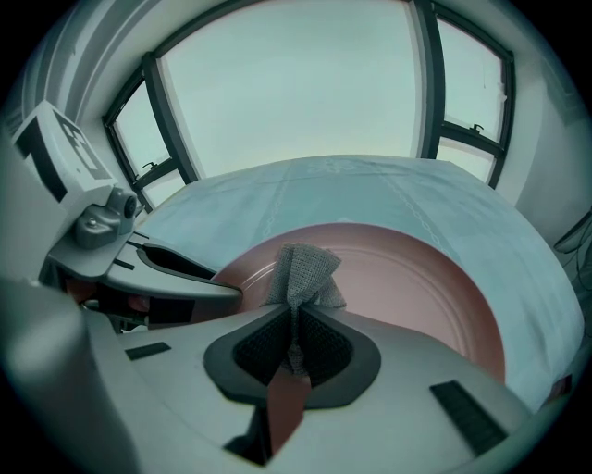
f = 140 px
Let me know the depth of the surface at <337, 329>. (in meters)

0.064 meters.

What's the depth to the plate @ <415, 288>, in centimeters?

10.3 centimeters.

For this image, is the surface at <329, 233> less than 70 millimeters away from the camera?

No.

